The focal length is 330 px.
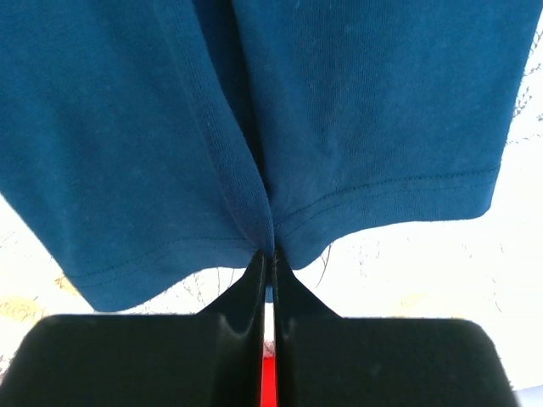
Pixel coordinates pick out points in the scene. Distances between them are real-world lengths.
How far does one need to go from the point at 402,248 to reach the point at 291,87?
12.5 centimetres

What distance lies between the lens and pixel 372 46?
11.2 centimetres

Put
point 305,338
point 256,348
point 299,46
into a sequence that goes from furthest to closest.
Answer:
point 299,46 > point 256,348 > point 305,338

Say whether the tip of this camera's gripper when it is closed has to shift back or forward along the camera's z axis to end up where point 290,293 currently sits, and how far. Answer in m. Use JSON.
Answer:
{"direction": "back", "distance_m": 0.060}

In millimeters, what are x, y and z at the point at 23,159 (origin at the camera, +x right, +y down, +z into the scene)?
(-90, -17, 120)

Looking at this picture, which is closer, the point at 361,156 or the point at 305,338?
the point at 305,338

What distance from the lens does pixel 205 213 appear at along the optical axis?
0.15 m

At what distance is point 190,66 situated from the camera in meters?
0.11

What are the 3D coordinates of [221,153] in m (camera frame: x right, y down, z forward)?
(-0.019, -0.020, 0.124)

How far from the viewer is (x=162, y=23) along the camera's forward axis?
10.1cm

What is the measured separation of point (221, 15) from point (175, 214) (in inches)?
3.19

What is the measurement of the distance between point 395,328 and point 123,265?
0.15 meters

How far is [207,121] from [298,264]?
3.43 inches

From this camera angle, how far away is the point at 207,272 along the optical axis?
183 millimetres

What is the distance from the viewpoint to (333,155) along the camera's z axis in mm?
139

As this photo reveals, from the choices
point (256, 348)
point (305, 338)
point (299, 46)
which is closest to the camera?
point (305, 338)

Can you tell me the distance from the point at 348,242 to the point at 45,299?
6.58 inches

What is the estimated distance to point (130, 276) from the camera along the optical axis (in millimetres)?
161

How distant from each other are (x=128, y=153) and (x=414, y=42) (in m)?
0.11

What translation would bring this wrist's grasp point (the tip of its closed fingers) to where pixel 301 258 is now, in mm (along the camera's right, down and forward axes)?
(16, 6, 17)

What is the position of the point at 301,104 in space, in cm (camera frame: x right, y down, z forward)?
(1.1, -3.7, 12.1)

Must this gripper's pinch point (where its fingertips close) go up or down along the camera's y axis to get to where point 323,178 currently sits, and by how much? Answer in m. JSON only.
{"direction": "up", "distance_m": 0.032}

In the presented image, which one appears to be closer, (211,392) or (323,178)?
(211,392)

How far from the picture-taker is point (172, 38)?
0.10 m

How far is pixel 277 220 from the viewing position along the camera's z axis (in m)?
0.15

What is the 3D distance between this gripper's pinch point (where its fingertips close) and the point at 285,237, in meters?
0.01

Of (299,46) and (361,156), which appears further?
(361,156)
